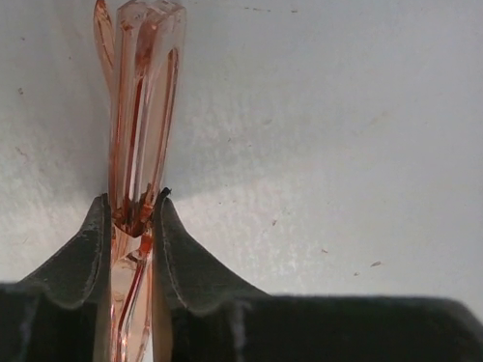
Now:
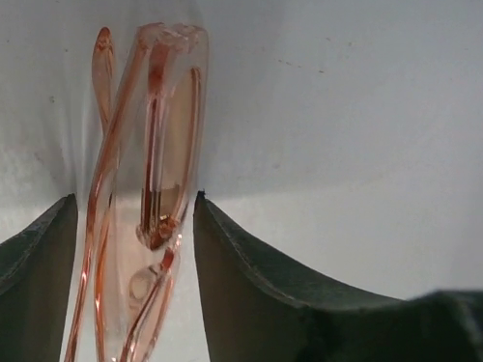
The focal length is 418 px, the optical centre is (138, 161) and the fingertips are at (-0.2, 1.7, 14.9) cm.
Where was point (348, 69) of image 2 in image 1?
[324, 4]
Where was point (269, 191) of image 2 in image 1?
[265, 151]
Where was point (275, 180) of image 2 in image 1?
[269, 137]
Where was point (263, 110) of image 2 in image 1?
[240, 64]
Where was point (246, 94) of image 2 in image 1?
[220, 50]
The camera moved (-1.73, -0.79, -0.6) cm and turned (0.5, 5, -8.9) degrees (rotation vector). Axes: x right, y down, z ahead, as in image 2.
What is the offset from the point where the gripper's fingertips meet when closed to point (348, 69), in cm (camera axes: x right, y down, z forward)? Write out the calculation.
Match in image 1: (324, 4)
Lens distortion: small
Without the rotation = (324, 4) rotated by (-0.5, -5, 8.9) degrees = (302, 40)
Shift in x = 302 - 348 = -46 px
Pixels from centre = 302 - 138 = 164 px
Depth = (focal length * move right - pixels from centre * move ahead) / shift = (418 * (-1.73) - 164 * (-0.6)) / (-46) = (-723.14 - (-98.4)) / (-46) = -624.74 / (-46) = 13.6 cm
Right of the camera = (x - centre x) * depth / focal length = (348 - 138) * 13.6 / 418 = 6.8 cm
Down from the camera = (y - centre y) * depth / focal length = (69 - 161) * 13.6 / 418 = -3.0 cm
From the fingertips = (right, down, depth) - fingertips = (6.8, -3.0, 13.6) - (-0.2, 1.7, 14.9) = (7.0, -4.7, -1.3) cm
Would the fingertips close on that exact spot? no
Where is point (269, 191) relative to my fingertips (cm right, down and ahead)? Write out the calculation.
Match in image 1: (265, 151)
Lens distortion: small
Without the rotation = (265, 151) rotated by (-0.5, -5, 8.9) degrees = (226, 171)
Shift in x = 226 - 269 = -43 px
Pixels from centre = 226 - 138 = 88 px
Depth = (focal length * move right - pixels from centre * move ahead) / shift = (418 * (-1.73) - 88 * (-0.6)) / (-43) = (-723.14 - (-52.8)) / (-43) = -670.34 / (-43) = 15.6 cm
Right of the camera = (x - centre x) * depth / focal length = (269 - 138) * 15.6 / 418 = 4.9 cm
Down from the camera = (y - centre y) * depth / focal length = (191 - 161) * 15.6 / 418 = 1.1 cm
From the fingertips = (right, down, depth) - fingertips = (4.9, 1.1, 15.6) - (-0.2, 1.7, 14.9) = (5.1, -0.6, 0.7) cm
Would the fingertips close on that exact spot? no
